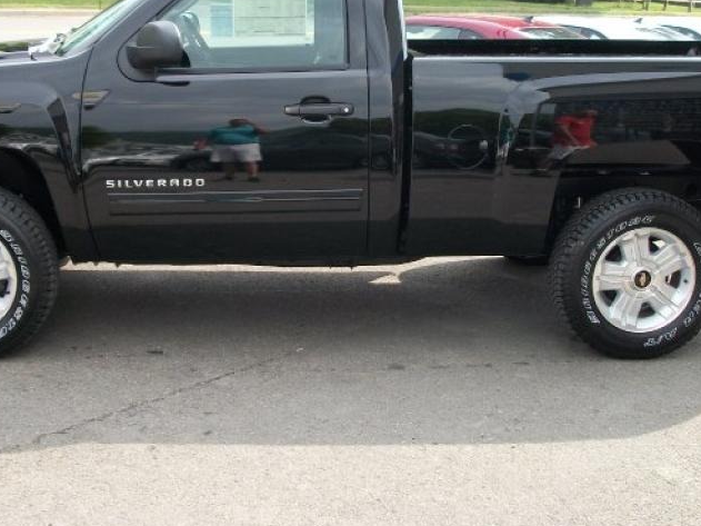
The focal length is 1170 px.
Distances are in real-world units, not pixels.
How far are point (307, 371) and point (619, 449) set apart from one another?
5.00 ft

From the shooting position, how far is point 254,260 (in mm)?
5666

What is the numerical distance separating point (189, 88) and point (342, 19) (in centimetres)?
79

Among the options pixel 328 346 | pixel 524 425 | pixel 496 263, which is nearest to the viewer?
pixel 524 425

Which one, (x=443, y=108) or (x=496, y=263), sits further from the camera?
(x=496, y=263)

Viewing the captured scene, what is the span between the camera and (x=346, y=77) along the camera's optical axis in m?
5.39

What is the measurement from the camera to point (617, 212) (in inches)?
223

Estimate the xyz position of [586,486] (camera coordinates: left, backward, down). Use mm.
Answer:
(-878, -4438, 833)

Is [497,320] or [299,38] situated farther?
[497,320]

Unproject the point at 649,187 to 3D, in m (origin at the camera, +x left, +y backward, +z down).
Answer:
(-1.50, -5.93, -0.38)

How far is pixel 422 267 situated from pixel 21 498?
12.9 ft

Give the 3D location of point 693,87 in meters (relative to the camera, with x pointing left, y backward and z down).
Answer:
(-1.64, -5.61, -0.84)

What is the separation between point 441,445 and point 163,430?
113 centimetres

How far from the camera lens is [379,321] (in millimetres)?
6406

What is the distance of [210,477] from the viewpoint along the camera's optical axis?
4.38 metres

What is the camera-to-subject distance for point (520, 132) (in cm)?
551

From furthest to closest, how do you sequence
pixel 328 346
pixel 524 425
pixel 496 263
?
1. pixel 496 263
2. pixel 328 346
3. pixel 524 425

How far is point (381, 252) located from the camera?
5.69 m

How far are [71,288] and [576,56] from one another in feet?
10.3

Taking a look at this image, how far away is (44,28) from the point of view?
2626cm

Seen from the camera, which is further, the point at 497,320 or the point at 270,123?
the point at 497,320

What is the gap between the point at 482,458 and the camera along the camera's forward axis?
15.3 ft

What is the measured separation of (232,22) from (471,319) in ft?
7.15
